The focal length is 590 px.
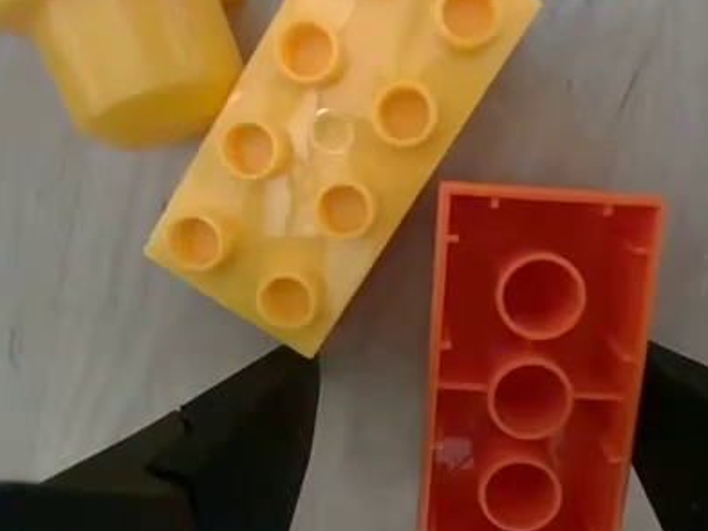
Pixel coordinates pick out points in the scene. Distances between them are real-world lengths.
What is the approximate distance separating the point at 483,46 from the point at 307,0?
2.5cm

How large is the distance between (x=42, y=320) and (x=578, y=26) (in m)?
0.11

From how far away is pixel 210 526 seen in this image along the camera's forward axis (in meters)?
0.07

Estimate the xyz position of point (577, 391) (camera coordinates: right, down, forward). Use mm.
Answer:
(33, 19, 85)

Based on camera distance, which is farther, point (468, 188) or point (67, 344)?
point (67, 344)

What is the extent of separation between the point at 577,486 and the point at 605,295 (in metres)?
0.03

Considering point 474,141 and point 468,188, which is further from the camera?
point 474,141

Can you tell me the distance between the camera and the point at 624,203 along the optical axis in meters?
0.08

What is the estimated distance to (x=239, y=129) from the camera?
8.3 cm

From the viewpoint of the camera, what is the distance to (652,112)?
0.09 m

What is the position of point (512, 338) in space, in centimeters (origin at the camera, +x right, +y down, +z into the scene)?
(2.4, 1.1, 8.7)

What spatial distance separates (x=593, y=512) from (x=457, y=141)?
2.51 inches

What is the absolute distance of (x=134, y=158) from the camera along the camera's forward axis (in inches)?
4.27

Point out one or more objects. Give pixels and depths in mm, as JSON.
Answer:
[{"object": "orange brick", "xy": [537, 374], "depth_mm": 86}, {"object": "yellow block", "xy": [114, 11], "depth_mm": 75}, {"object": "yellow brick", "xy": [338, 121], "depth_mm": 82}]

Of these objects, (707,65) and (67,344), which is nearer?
(707,65)

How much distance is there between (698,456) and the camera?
0.249 feet

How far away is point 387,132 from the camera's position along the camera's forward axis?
0.08 meters

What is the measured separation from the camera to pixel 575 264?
0.08 m
